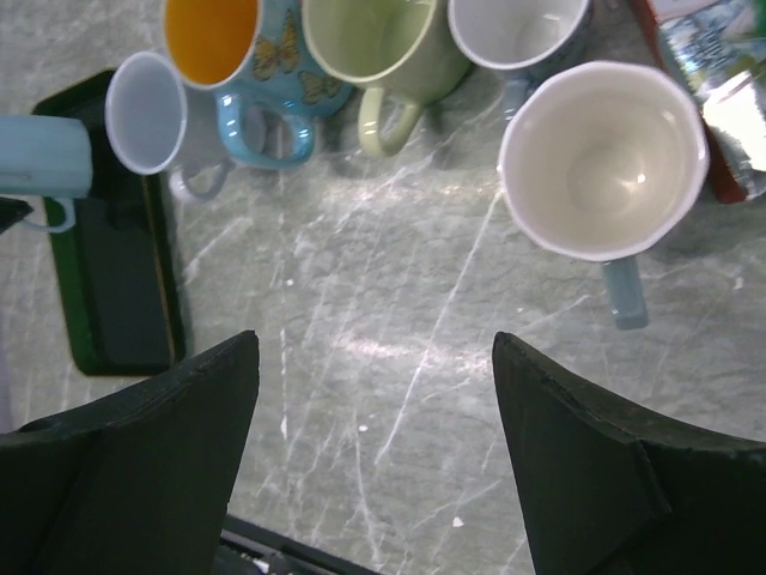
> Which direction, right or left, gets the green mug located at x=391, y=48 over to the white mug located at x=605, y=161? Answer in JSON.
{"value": "right"}
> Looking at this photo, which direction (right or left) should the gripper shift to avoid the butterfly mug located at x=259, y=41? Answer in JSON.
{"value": "right"}
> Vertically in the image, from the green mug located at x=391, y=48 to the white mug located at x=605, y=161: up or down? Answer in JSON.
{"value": "down"}
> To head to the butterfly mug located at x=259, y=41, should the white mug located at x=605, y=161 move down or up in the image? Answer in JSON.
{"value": "up"}
